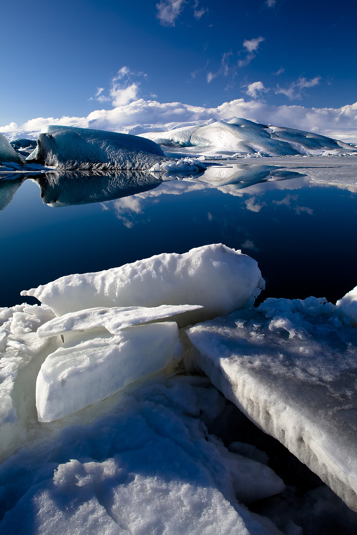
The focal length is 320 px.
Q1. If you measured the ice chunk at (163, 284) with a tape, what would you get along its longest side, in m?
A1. 1.05 m.

